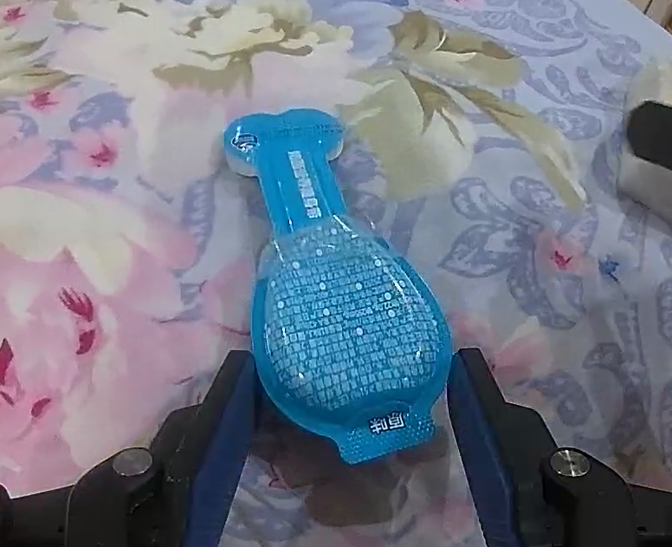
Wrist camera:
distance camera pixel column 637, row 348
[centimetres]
15.0 cm
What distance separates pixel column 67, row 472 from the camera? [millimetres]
107 mm
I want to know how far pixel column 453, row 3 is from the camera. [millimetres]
241 mm
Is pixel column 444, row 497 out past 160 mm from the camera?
no
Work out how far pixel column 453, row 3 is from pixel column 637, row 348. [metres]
0.189 m
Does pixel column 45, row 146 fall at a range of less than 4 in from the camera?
no
